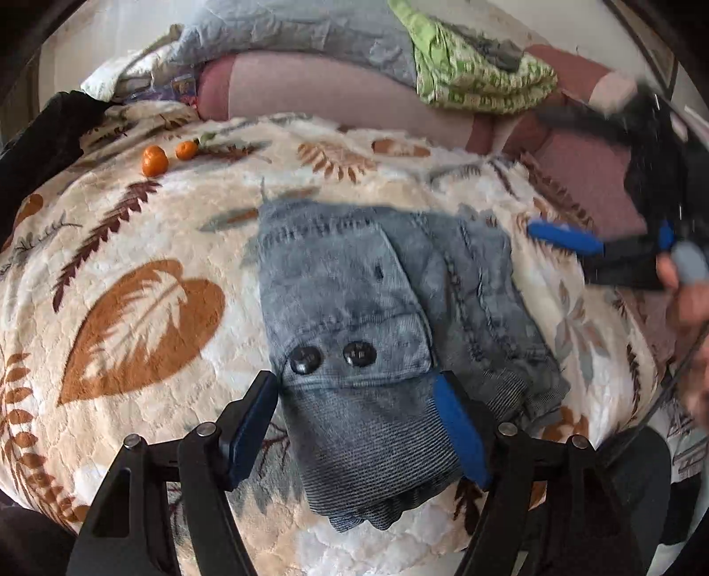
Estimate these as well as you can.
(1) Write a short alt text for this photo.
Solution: A folded denim garment with two dark buttons lies on a leaf-print quilted cover between open gripper jaws.
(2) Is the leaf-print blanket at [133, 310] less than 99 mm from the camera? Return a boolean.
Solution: False
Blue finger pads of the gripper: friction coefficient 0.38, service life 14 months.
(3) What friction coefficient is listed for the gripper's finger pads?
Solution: 0.38
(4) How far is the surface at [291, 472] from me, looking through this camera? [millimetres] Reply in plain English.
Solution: It's roughly 126 mm from the lens.
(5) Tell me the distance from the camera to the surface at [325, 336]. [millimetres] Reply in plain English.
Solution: I'd say 128 mm.
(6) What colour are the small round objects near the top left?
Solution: They are orange.
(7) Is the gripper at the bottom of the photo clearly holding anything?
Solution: No, its jaws are open on either side of the folded denim garment, without a clear grip on it.
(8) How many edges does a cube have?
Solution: 12 edges
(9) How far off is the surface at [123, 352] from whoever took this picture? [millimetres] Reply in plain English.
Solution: Roughly 134 mm from the viewpoint.
